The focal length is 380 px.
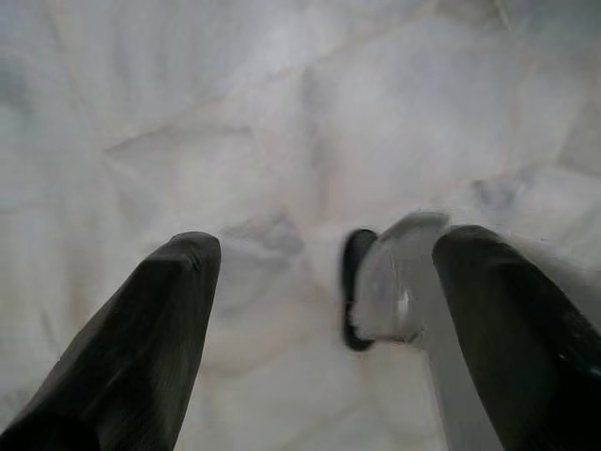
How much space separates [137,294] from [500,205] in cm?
65.9

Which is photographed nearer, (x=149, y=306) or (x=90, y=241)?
(x=149, y=306)

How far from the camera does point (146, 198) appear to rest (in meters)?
0.614

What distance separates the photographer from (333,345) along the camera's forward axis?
633mm

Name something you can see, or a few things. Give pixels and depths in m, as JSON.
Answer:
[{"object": "marble floor", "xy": [235, 112], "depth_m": 0.610}]

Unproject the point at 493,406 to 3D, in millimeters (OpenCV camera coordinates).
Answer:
(38, 36, 75)

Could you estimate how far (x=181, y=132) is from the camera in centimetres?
61.0

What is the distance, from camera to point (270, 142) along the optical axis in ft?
2.011

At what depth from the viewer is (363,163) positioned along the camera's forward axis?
0.615 meters

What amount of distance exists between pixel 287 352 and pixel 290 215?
226 millimetres

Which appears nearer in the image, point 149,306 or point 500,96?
point 149,306

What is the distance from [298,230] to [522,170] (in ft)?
1.244

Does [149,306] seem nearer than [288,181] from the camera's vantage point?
Yes

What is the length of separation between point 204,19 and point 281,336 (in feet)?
1.720

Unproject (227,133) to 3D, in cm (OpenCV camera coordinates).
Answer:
(-11.9, -14.4, 61.1)

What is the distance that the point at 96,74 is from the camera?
0.605m

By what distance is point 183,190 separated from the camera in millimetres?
615

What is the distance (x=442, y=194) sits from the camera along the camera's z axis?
24.32 inches
